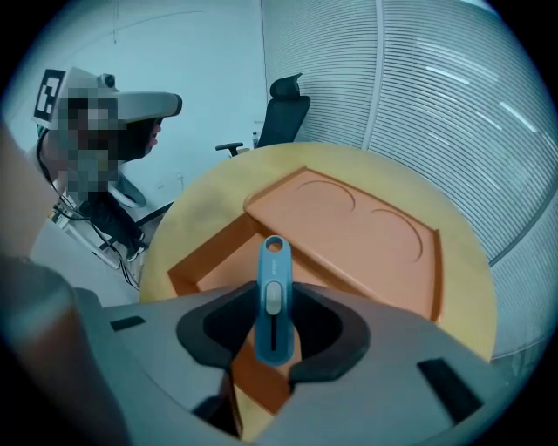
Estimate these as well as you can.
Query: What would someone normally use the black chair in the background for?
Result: It is normally used for sitting on, such as while working at a desk.
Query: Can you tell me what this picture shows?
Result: A gripper holds a small blue tool with a slider over an open orange-brown box on a round yellow table, with a black office chair, window blinds and a person holding a device in the background.
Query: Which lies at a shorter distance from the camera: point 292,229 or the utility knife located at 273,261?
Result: the utility knife located at 273,261
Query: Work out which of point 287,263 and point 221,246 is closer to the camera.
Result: point 287,263
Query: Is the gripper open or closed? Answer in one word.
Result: Closed
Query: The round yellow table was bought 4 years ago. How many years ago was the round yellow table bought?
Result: The round yellow table was bought 4 years ago.
